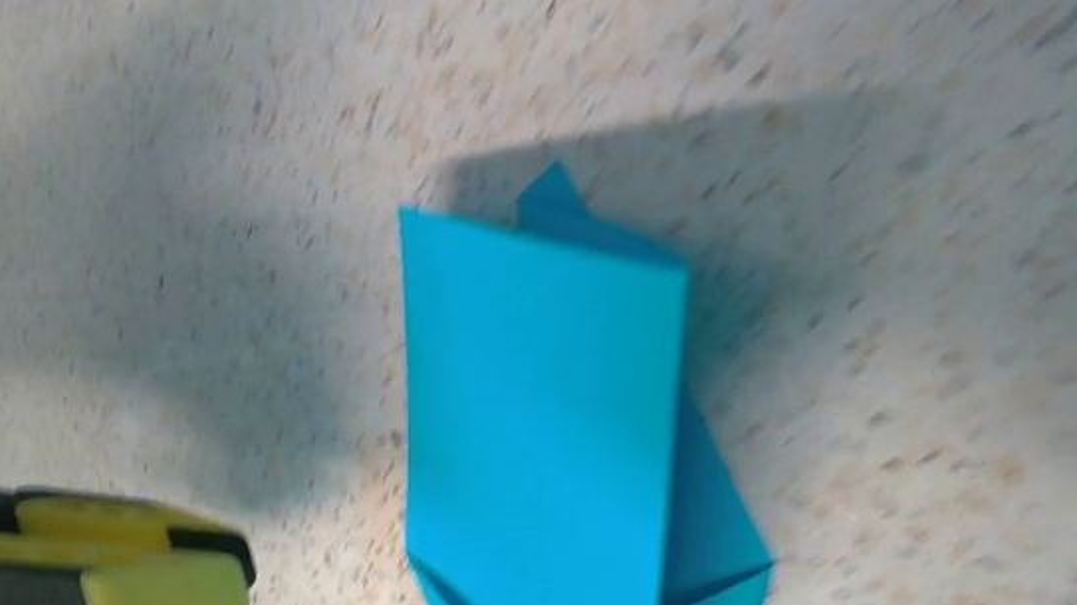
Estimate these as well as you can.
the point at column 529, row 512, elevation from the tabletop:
2.1 centimeters.
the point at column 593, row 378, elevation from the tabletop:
3.4 centimeters.
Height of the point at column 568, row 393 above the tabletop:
3.1 centimeters.
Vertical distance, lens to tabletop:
15.0 centimeters.
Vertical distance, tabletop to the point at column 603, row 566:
2.6 centimeters.
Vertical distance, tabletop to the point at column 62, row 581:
9.0 centimeters.
